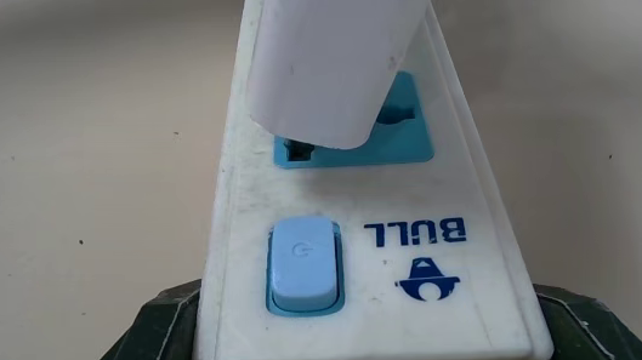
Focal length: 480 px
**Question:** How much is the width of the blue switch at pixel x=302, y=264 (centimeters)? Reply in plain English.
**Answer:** The physical width of the blue switch at pixel x=302, y=264 comes out to 1.2 cm.

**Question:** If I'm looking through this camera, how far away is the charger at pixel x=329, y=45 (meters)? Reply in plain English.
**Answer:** The camera is separated from the charger at pixel x=329, y=45 by 0.072 m.

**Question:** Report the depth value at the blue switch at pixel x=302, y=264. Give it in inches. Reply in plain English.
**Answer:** The range from the camera to the blue switch at pixel x=302, y=264 is 3.1 in.

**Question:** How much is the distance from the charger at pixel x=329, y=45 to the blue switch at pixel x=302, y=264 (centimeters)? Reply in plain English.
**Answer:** The real-world distance between the charger at pixel x=329, y=45 and the blue switch at pixel x=302, y=264 is approximately 3.4 cm.

